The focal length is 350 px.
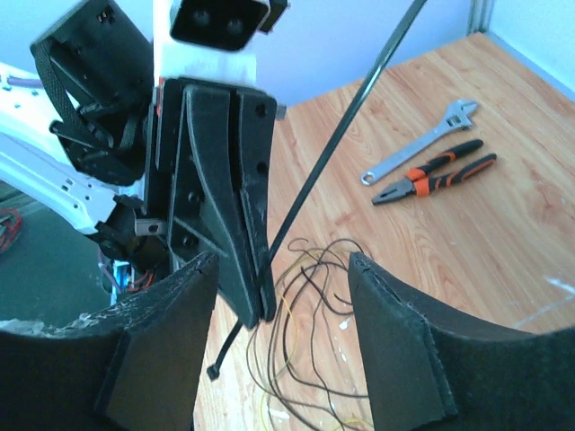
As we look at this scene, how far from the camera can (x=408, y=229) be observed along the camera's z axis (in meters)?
0.521

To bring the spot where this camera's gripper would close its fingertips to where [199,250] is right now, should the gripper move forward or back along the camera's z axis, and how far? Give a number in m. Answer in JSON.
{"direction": "forward", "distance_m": 0.064}

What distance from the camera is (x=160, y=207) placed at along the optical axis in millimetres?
213

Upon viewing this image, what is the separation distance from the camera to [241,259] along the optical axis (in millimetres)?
174

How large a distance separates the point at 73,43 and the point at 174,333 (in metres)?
0.204

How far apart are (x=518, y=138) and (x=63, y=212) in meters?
0.689

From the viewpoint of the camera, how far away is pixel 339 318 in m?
0.475

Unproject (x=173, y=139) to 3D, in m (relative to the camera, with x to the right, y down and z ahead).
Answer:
(-0.060, -0.040, 0.187)

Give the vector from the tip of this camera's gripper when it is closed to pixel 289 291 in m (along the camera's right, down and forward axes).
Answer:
(0.014, 0.096, 0.368)

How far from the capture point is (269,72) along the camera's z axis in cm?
73.0

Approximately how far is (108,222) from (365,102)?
20.41 inches

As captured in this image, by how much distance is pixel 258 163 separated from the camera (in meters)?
0.193

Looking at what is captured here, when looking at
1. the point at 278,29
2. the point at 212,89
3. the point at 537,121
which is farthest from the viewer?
the point at 278,29

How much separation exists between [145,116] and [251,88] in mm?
106

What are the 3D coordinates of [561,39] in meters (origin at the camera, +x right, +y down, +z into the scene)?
(0.463, -0.291, 0.581)

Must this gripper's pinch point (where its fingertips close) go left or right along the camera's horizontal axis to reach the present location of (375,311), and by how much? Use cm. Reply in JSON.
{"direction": "right", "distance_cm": 3.4}

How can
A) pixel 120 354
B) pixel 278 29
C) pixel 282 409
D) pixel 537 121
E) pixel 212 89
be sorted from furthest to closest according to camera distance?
1. pixel 278 29
2. pixel 537 121
3. pixel 282 409
4. pixel 212 89
5. pixel 120 354

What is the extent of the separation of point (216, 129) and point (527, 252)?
1.507 ft

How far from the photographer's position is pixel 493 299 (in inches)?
17.13

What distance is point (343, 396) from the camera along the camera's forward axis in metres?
0.420

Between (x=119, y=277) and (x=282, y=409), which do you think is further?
(x=119, y=277)

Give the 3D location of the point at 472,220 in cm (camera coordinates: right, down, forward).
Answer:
(27.0, 1.0, 50.2)

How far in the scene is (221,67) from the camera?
0.192 meters

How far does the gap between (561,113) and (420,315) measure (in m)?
0.663

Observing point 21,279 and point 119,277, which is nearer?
point 119,277

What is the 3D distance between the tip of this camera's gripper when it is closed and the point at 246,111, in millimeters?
84

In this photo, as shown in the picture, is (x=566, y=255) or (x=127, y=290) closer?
(x=566, y=255)
